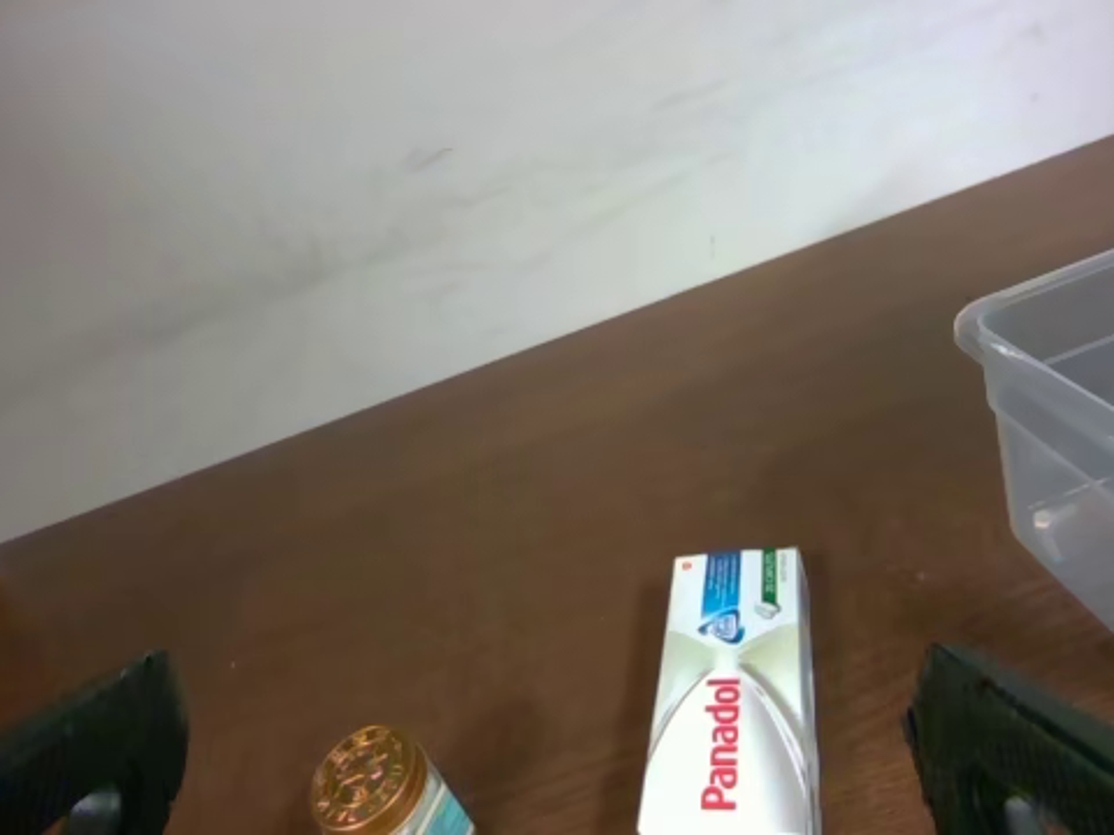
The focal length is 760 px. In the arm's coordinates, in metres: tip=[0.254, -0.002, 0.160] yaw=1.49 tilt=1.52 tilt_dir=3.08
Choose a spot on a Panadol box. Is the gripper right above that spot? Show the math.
Panadol box: at (741, 694)
Going straight down, the gripper lands: below the picture
Error right in the picture ≈ 0.018 m
Error up in the picture ≈ 0.109 m
Picture right, in the arm's axes = (cos(yaw), sin(yaw)) = (cos(1.49), sin(1.49)) = (0.081, 0.997)
Picture up, in the arm's axes = (-sin(yaw), cos(yaw)) = (-0.997, 0.081)
Move = error right · picture right + error up · picture up = 0.018 · (0.081, 0.997) + 0.109 · (-0.997, 0.081) = (-0.107, 0.027) m
New position = tip + move = (0.254, -0.002) + (-0.107, 0.027) = (0.147, 0.025) m
Length of the move = √((-0.107)² + 0.027²) = 0.110 m
Lined up (within 0.02 m)? 0.110 ≥ 0.02, so no
